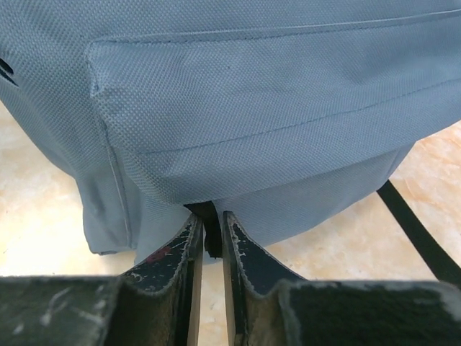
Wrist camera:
the black strap at (429, 248) approach depth from the jaw tips (m) = 0.08
fingertip-to-bag at (241, 108) lateral offset (m; use signs: + is right) = +0.01
the black strap at (429, 248) left-right relation to gripper = right
